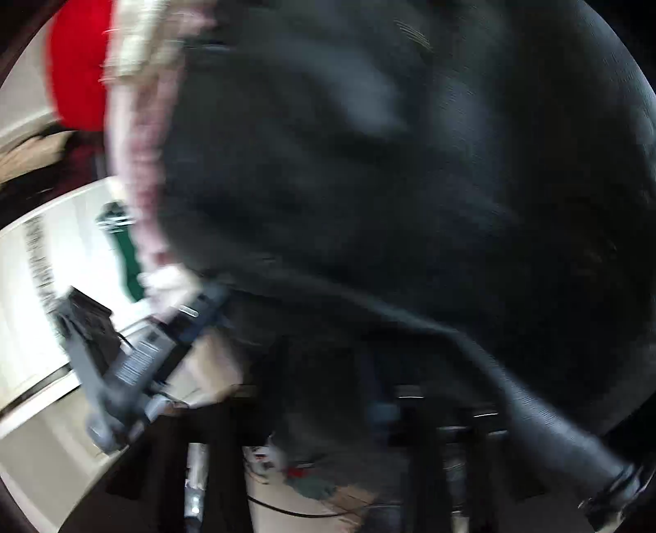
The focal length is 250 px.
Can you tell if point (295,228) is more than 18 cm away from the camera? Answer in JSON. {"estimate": false}
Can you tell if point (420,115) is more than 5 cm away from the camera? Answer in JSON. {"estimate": true}
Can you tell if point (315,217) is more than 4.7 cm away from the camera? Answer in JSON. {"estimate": true}
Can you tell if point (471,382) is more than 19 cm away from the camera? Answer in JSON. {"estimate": false}
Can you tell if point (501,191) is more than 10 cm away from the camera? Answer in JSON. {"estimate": false}
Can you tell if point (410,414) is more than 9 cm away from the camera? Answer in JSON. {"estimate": false}
